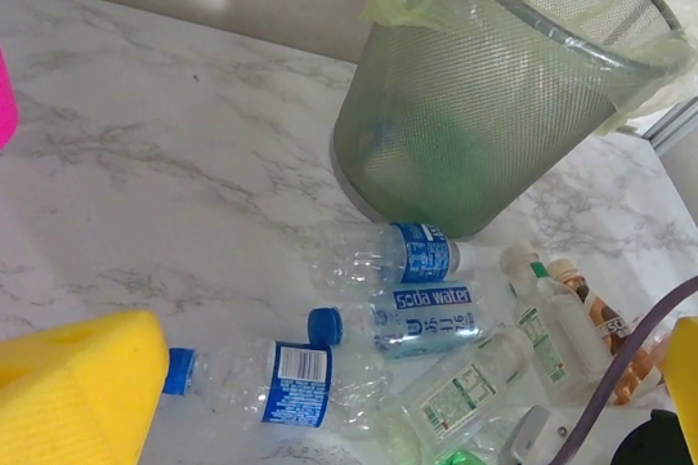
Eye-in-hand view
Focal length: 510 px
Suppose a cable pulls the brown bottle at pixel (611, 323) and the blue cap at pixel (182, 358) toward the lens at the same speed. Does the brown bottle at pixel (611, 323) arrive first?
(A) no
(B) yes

(A)

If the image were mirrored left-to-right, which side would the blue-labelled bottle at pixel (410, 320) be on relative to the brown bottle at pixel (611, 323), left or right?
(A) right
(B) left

(A)

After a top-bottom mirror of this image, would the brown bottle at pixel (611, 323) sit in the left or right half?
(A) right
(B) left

(A)

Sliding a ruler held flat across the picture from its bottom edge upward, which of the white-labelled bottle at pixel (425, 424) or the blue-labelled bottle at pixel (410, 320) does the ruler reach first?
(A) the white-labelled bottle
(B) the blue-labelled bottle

(A)

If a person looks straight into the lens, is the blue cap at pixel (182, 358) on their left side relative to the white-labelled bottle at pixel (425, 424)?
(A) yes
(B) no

(B)

